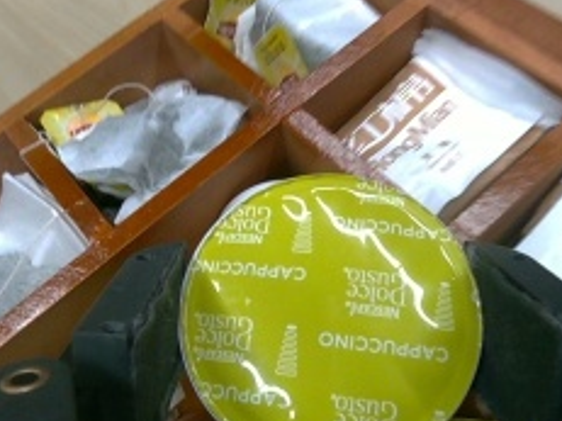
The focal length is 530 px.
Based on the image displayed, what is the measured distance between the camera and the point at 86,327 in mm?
70

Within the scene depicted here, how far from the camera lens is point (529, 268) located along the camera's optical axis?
87 mm

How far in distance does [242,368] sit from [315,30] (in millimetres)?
128

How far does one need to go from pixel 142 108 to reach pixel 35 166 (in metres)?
0.040

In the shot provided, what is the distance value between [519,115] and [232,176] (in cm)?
8.9

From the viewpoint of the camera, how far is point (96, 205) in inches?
6.39

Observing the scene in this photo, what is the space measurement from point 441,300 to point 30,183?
131 mm

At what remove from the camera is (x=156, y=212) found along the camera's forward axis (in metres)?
0.148

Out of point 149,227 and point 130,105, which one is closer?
point 149,227

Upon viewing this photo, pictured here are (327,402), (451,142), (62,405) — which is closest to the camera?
(62,405)

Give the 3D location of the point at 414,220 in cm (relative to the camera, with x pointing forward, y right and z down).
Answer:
(8.8, 2.2, 0.2)

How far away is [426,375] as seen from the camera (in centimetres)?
8.2

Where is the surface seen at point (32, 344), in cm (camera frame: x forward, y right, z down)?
(14.3, -6.9, 3.7)

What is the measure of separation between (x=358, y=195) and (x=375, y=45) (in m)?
0.092

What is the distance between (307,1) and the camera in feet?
0.606

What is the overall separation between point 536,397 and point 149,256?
0.217 ft

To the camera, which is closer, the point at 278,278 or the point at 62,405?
the point at 62,405

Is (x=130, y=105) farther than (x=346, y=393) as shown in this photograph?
Yes

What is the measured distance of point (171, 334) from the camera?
0.085 m

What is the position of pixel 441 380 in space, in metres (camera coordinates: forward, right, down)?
(0.082, 0.025, 0.027)

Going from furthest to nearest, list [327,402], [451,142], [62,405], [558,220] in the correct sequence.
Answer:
1. [451,142]
2. [558,220]
3. [327,402]
4. [62,405]

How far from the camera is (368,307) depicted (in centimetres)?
8.4

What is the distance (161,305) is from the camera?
8.1 centimetres
